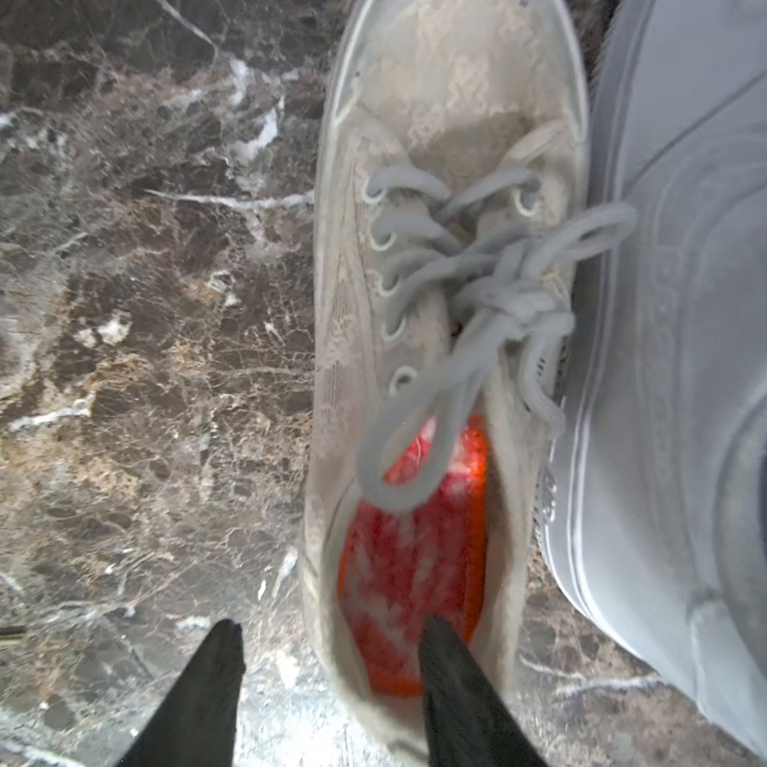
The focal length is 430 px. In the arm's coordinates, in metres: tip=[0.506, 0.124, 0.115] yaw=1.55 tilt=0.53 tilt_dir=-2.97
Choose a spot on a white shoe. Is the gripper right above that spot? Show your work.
White shoe: pixel (711, 333)
Where the gripper would land: (350, 532)
Gap right in the image ~ 0.087 m
Gap up in the image ~ 0.064 m
Image right, in the arm's axes = (cos(yaw), sin(yaw)) = (cos(1.55), sin(1.55)) = (0.021, 1.000)
Image up, in the arm's axes = (-sin(yaw), cos(yaw)) = (-1.000, 0.021)
Move = gap right * image right + gap up * image up = 0.087 * (0.021, 1.000) + 0.064 * (-1.000, 0.021) = (-0.062, 0.088) m
New position = tip + move = (0.506, 0.124) + (-0.062, 0.088) = (0.444, 0.212) m
Length of the move = sqrt((-0.062)**2 + 0.088**2) = 0.108 m
Lined up (within 0.02 m)? 0.108 >= 0.02, so no
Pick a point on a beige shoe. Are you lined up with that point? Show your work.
Beige shoe: pixel (440, 86)
Where the gripper would land: (350, 532)
Gap right in the image ~ 0.032 m
Gap up in the image ~ 0.146 m
Image right, in the arm's axes = (cos(yaw), sin(yaw)) = (cos(1.55), sin(1.55)) = (0.021, 1.000)
Image up, in the arm's axes = (-sin(yaw), cos(yaw)) = (-1.000, 0.021)
Move = gap right * image right + gap up * image up = 0.032 * (0.021, 1.000) + 0.146 * (-1.000, 0.021) = (-0.145, 0.035) m
New position = tip + move = (0.506, 0.124) + (-0.145, 0.035) = (0.361, 0.159) m
Length of the move = sqrt((-0.145)**2 + 0.035**2) = 0.149 m
Lined up (within 0.02 m)? 0.149 >= 0.02, so no
